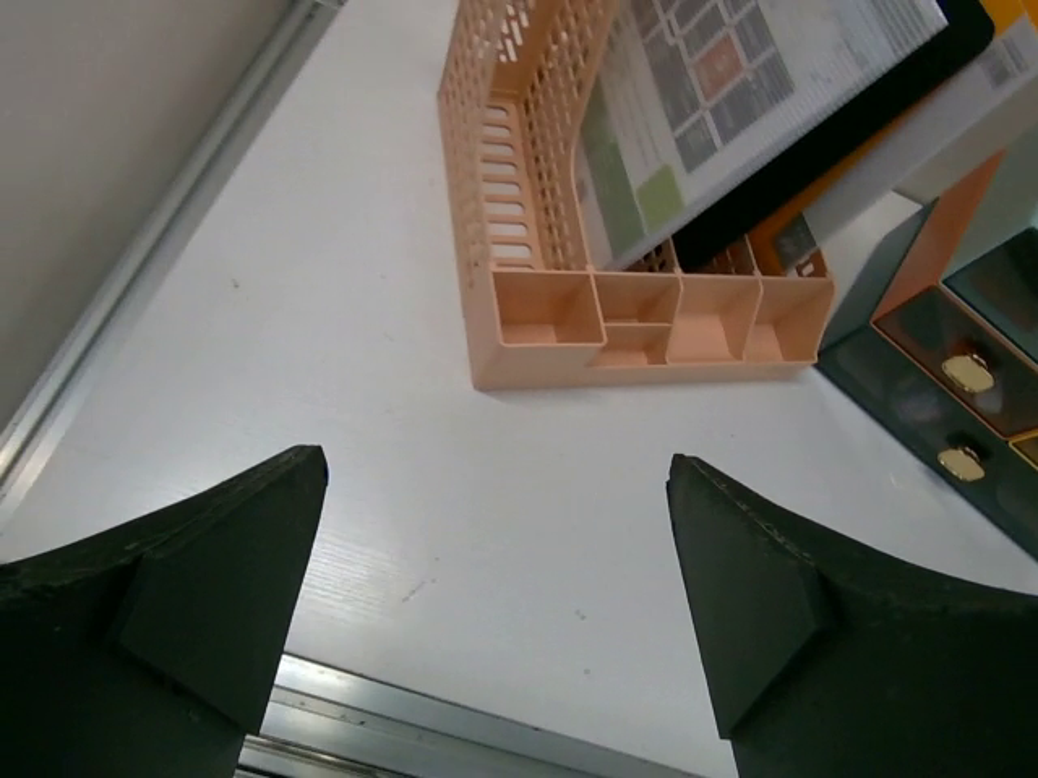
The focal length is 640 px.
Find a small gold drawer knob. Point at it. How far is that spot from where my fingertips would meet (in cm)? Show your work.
Where the fingertips would meet: pixel (493, 466), depth ≈ 14.9 cm
Small gold drawer knob: pixel (960, 461), depth ≈ 59.6 cm
Forward = object depth - fingertip depth = 59.6 - 14.9 = 44.7 cm
Right of the fingertips ≈ 42.4 cm
Down from the fingertips ≈ 4.6 cm
Straight-line distance = √(forward² + right² + down²) = √(44.7² + 42.4² + 4.6²) = 61.8 cm
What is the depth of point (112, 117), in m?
0.458
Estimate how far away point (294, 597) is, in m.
0.133
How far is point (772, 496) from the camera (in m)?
0.574
